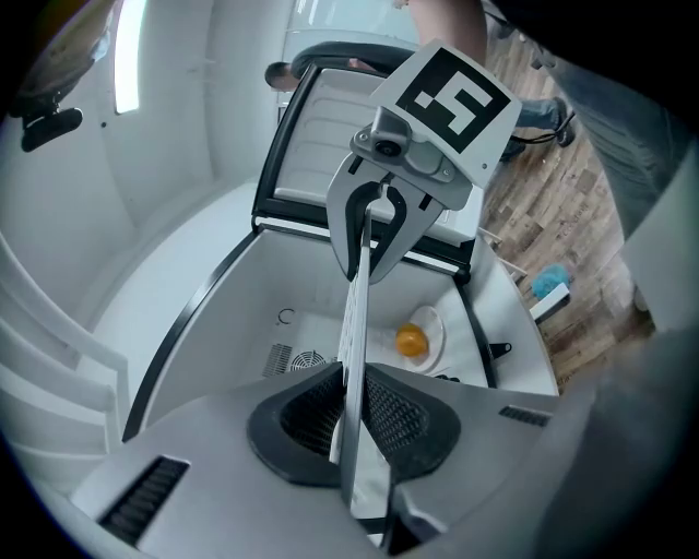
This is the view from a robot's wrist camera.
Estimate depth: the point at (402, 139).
0.085 metres
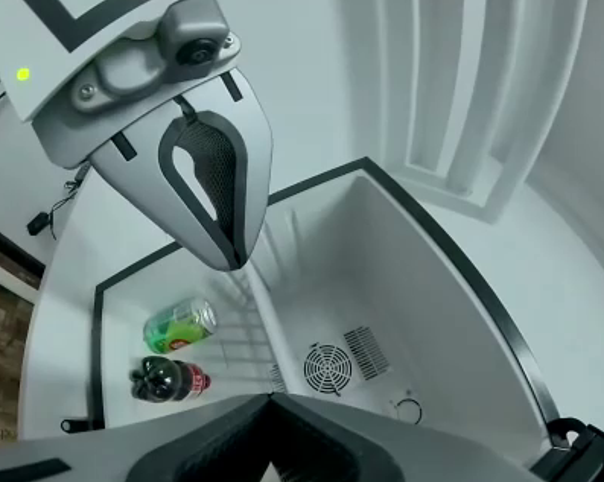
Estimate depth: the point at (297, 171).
0.967 metres
